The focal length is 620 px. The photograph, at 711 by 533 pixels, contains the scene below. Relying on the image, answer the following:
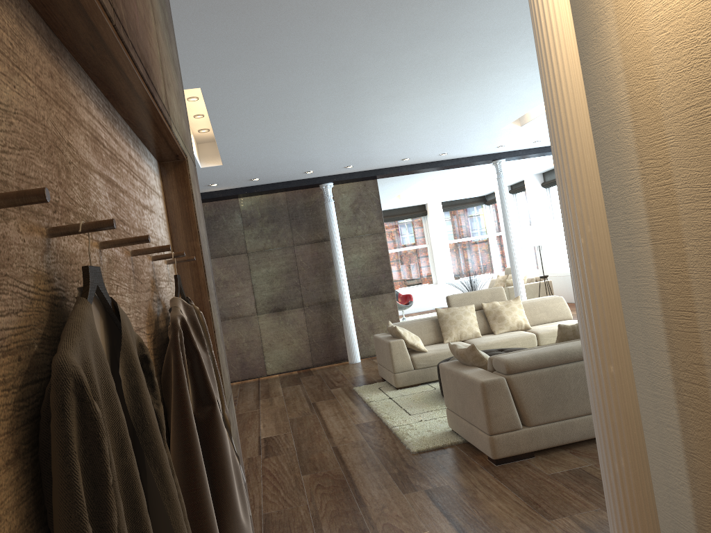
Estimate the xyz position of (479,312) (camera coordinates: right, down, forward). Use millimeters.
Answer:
(1597, 595, 7936)

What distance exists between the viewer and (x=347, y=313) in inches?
385

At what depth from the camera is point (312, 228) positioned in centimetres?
1006

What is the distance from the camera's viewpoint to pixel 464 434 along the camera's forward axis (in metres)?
4.71

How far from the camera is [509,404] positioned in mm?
4188

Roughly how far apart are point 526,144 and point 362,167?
2671 mm

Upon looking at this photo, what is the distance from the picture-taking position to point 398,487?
4.08 meters

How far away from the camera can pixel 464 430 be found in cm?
467

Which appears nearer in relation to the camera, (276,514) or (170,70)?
(170,70)

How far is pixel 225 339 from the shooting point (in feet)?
32.1

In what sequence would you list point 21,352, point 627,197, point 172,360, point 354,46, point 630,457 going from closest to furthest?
point 21,352, point 172,360, point 630,457, point 627,197, point 354,46

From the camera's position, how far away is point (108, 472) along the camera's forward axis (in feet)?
2.39

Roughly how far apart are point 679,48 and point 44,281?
7.28ft

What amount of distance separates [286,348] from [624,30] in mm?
8097

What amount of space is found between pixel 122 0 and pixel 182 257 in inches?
38.2

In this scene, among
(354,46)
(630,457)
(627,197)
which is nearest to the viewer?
(630,457)

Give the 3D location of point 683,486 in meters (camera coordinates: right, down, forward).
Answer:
(1.36, 0.92, 2.56)

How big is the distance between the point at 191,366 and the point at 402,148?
7.04 m

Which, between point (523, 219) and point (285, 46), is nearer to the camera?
point (285, 46)

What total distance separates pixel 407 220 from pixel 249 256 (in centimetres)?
849

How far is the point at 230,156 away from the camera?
7145mm

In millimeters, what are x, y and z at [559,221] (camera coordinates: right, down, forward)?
(4645, -1017, 13987)
